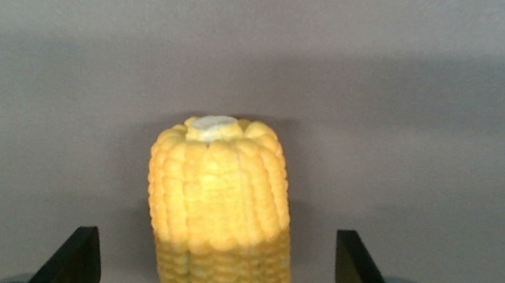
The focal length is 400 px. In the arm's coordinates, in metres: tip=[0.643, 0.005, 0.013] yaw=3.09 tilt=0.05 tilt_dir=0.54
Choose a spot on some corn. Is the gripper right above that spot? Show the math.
Corn: pixel (218, 204)
Going straight down, the gripper lands at: (221, 238)
Offset right in the image ≈ 0.003 m
Offset up in the image ≈ 0.028 m
Image right, in the arm's axes = (cos(yaw), sin(yaw)) = (cos(3.09), sin(3.09)) = (-0.999, 0.052)
Image up, in the arm's axes = (-sin(yaw), cos(yaw)) = (-0.052, -0.999)
Move = offset right * image right + offset up * image up = 0.003 * (-0.999, 0.052) + 0.028 * (-0.052, -0.999) = (-0.004, -0.028) m
Goal = tip + move = (0.643, 0.005) + (-0.004, -0.028) = (0.639, -0.023) m
Distance to move = sqrt((-0.004)^2 + (-0.028)^2) = 0.028 m
Lined up (within 0.02 m)? 0.028 >= 0.02, so no
